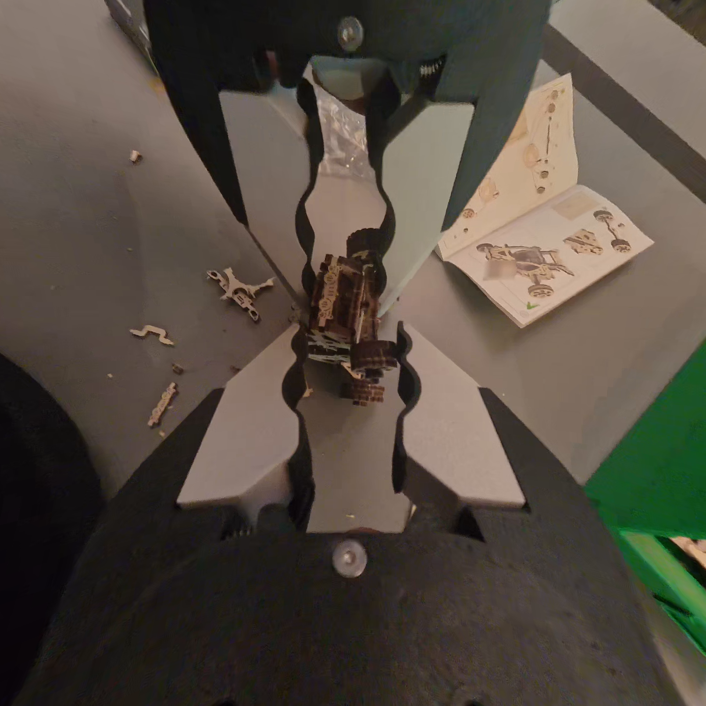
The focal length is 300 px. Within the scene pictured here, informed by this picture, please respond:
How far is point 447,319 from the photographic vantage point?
9.71 inches

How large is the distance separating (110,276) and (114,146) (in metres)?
0.122

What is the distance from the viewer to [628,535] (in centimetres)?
17.2

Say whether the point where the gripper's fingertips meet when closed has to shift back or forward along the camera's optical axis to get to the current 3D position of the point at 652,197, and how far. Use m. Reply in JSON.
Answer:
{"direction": "forward", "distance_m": 0.139}

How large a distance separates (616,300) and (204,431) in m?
0.337

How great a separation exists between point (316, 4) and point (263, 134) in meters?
0.032

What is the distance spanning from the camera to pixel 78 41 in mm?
274

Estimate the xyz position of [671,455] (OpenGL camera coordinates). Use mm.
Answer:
(201, -65, -187)

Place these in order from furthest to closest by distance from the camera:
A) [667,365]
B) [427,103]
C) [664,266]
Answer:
1. [664,266]
2. [667,365]
3. [427,103]

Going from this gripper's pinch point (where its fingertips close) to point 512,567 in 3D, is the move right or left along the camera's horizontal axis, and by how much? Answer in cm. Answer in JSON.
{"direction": "right", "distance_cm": 2.5}

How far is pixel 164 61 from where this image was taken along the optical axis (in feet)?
0.246

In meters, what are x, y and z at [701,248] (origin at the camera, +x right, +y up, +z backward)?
(0.332, 0.100, -0.283)

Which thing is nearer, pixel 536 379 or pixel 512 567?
pixel 512 567

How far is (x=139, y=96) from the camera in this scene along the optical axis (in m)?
0.267

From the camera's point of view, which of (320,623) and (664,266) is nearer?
(320,623)

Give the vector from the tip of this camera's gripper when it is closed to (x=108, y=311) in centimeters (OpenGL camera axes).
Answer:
(-18.5, 1.7, -7.1)

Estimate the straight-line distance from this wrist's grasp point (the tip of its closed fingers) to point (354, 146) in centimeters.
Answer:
20.1

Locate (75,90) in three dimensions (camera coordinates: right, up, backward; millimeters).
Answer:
(-245, 232, -262)

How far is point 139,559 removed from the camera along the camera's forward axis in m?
0.052

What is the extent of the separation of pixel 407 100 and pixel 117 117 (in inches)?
12.24

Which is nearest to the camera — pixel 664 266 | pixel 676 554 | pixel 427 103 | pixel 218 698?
pixel 218 698

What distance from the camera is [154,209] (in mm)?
245

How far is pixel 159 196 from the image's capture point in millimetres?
248

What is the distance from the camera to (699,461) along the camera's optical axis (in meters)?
0.170

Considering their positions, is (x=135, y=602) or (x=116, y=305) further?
(x=116, y=305)

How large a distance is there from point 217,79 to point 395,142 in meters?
0.051

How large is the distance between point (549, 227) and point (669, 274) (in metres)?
0.129
